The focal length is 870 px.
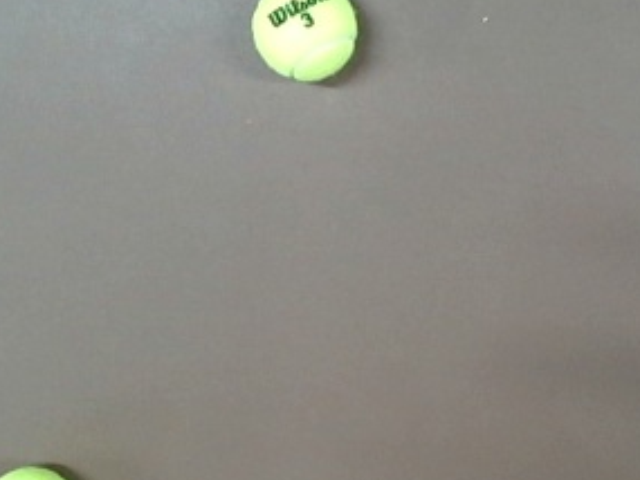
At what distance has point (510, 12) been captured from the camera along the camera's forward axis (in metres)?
0.603

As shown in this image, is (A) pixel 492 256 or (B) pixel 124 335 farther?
(B) pixel 124 335

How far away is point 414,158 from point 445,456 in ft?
0.762

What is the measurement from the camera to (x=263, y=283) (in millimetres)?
663

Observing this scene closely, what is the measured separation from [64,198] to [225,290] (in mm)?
137

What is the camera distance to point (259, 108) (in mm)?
641

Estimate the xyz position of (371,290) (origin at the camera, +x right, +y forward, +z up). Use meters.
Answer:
(0.040, 0.651, -0.038)

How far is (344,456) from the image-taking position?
2.224ft

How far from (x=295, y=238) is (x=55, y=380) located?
22.2cm

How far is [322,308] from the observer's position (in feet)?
2.163

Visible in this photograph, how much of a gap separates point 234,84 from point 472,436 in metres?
0.318

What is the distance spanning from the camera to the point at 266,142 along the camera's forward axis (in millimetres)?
644

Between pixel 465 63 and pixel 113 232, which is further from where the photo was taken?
pixel 113 232

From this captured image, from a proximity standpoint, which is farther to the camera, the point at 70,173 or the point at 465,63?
the point at 70,173

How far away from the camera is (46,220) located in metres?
0.679

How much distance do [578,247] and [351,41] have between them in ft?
0.722

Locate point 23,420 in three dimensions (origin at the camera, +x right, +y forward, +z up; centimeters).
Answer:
(-23.1, 71.1, -14.3)

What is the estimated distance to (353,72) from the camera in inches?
24.66

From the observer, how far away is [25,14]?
0.653 m

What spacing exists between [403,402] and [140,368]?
204mm

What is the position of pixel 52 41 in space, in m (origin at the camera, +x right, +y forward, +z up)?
(-0.189, 0.654, 0.141)
